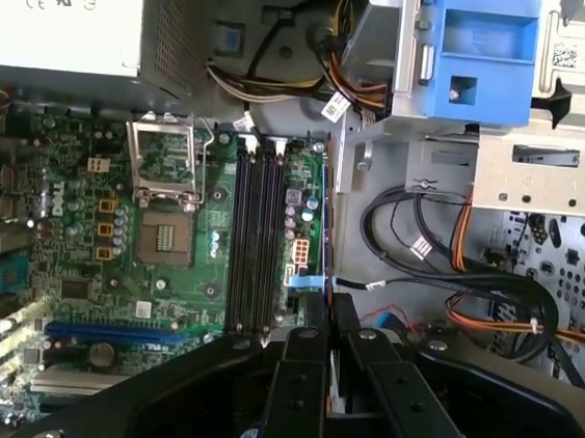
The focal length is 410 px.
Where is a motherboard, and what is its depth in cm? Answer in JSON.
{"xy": [136, 281], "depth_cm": 32.0}
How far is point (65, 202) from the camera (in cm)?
31.4
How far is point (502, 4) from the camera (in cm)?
15.9
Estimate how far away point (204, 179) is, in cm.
30.6
